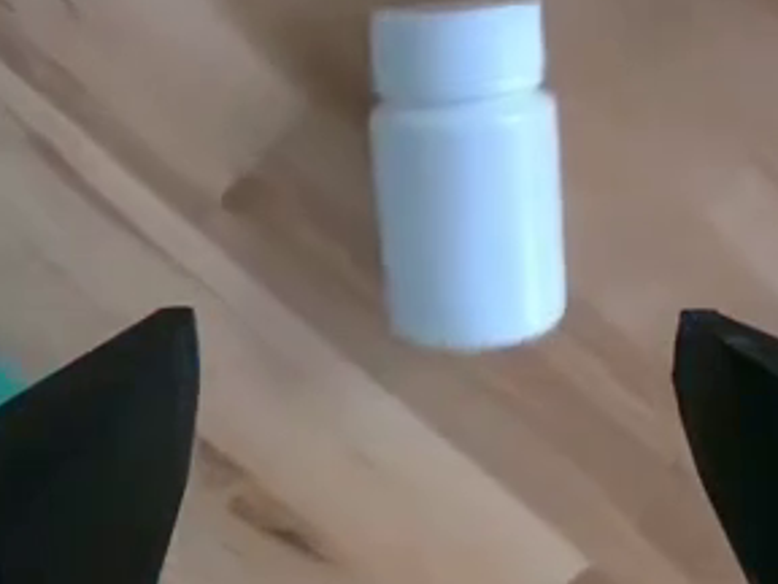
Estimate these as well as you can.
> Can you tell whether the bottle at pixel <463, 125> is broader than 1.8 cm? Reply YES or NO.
YES.
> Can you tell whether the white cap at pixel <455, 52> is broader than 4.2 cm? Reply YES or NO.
NO.
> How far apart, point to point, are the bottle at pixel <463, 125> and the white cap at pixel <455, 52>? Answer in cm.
About 1.4 cm.
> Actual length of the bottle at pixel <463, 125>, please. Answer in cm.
About 7.1 cm.
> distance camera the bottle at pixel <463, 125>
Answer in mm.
About 173 mm.
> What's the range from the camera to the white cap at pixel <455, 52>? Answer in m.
About 0.170 m.
